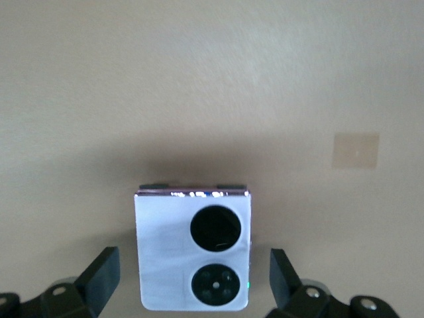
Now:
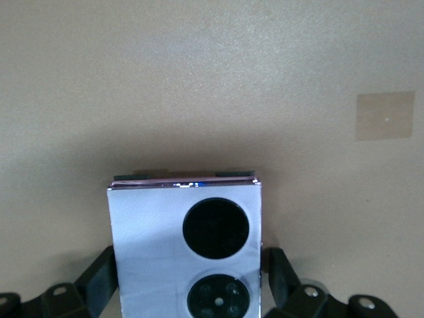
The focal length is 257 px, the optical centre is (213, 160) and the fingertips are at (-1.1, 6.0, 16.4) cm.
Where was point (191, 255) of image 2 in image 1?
[195, 248]
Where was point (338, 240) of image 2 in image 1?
[316, 237]
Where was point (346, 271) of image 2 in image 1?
[323, 259]
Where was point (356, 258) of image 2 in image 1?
[332, 251]
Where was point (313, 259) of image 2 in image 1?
[294, 248]
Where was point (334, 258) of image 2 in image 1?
[312, 248]
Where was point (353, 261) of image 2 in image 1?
[329, 252]
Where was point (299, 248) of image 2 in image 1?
[283, 238]
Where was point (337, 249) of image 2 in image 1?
[315, 243]
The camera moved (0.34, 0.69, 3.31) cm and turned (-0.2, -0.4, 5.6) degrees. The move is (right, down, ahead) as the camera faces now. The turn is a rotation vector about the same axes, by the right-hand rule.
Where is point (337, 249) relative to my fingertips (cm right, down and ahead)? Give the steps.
In image 1: (315, 243)
Lens distortion: too large to triangulate
Depth ≈ 14.5 cm
Right of the camera = (x - centre x) · depth / focal length = (337 - 213) · 14.5 / 257 = 7.0 cm
Down from the camera = (y - centre y) · depth / focal length = (249 - 160) · 14.5 / 257 = 5.0 cm
From the fingertips = (right, down, depth) - fingertips = (7.0, 5.0, 14.5) - (-1.1, 6.0, 16.4) = (8.1, -1.0, -1.9) cm
Would closing now pinch that exact spot? no
